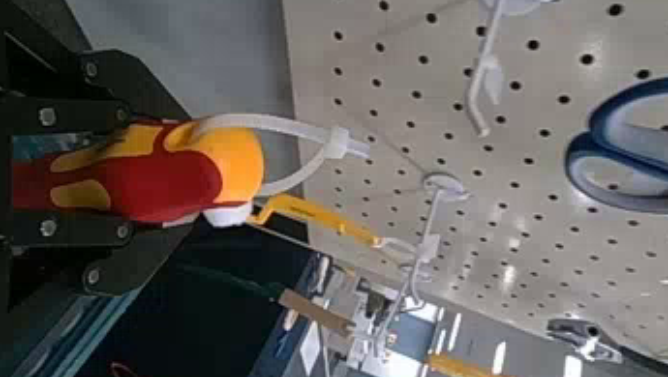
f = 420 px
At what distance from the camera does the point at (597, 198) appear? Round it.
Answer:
7 inches.
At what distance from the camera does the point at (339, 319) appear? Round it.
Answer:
18 inches.
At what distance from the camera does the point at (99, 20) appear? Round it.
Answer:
16 inches.
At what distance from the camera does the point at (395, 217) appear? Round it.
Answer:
16 inches.
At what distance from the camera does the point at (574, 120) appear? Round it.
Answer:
10 inches.
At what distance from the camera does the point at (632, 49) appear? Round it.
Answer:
8 inches.
